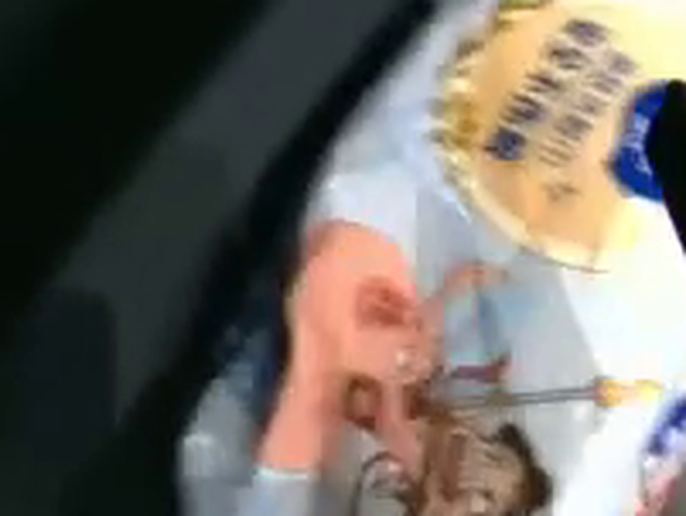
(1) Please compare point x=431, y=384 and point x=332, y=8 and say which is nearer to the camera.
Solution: point x=431, y=384
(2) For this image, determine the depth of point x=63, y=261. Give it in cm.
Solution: 32.0 cm
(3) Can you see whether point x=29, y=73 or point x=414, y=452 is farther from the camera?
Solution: point x=29, y=73
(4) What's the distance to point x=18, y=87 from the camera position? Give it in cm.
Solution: 33.7 cm
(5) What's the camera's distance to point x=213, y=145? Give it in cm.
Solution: 32.9 cm
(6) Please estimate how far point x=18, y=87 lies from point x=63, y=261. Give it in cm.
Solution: 5.9 cm
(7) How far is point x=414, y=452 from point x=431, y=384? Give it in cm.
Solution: 1.2 cm
